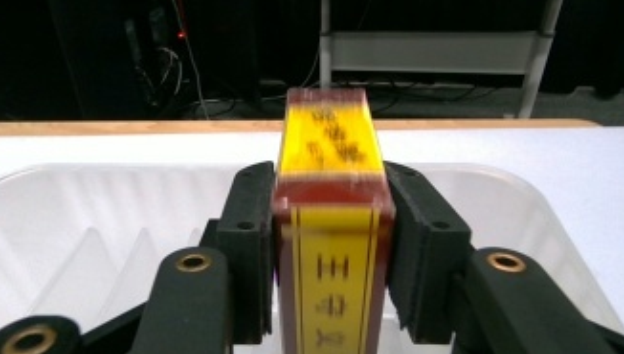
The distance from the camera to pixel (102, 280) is 19.7 cm.
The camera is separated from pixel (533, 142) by 36.2 cm.
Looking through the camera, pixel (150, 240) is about 19.6 cm away.
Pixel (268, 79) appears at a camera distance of 192.1 cm.
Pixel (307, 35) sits 179.1 cm from the camera.
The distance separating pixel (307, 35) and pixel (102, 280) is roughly 172.6 cm.
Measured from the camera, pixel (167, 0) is 179.2 cm away.
